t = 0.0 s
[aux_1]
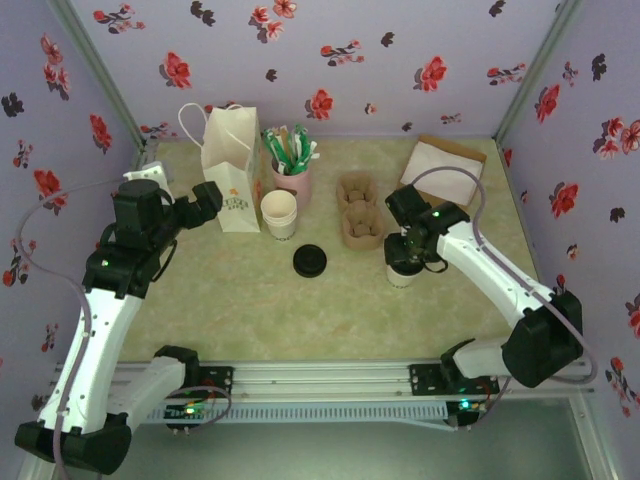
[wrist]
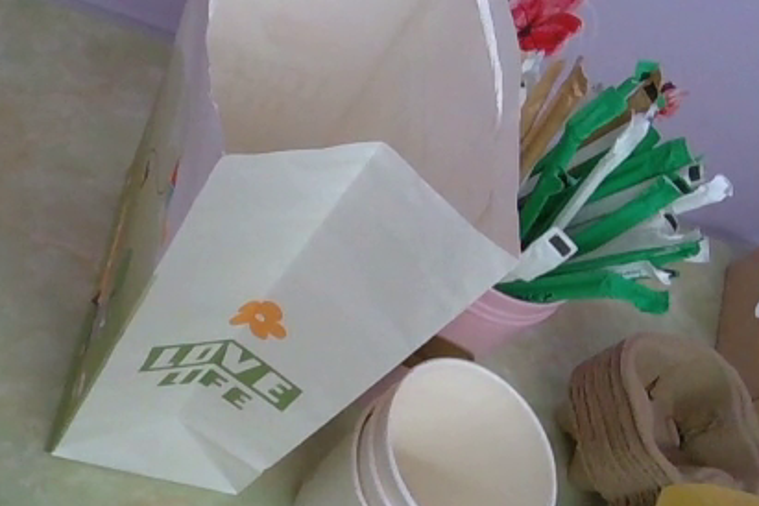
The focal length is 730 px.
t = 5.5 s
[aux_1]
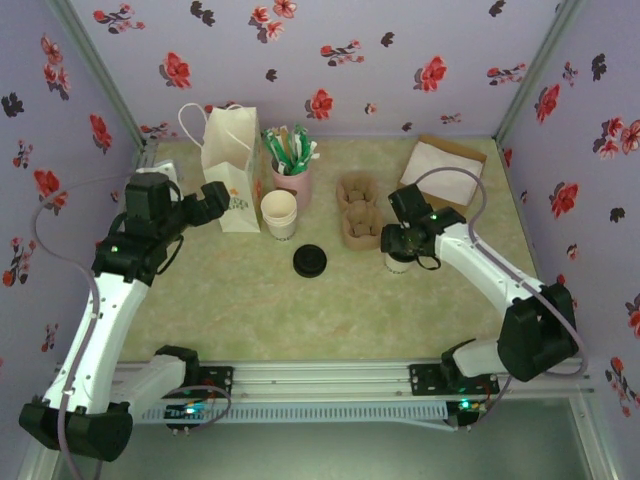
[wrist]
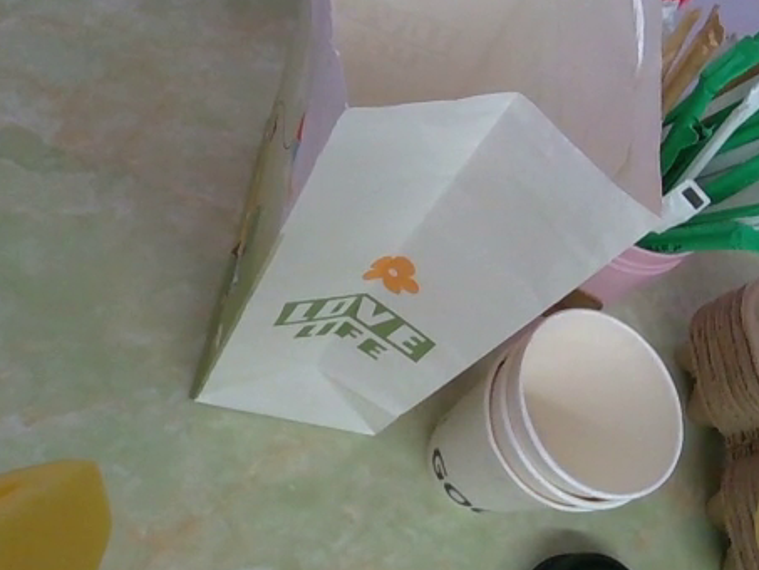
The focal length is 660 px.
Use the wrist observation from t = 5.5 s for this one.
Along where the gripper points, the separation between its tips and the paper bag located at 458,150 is 12.0 cm.
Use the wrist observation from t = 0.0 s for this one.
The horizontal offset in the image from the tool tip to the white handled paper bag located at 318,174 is 0.8 cm right.
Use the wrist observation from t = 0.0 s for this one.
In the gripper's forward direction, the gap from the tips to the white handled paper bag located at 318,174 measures 13.2 cm.
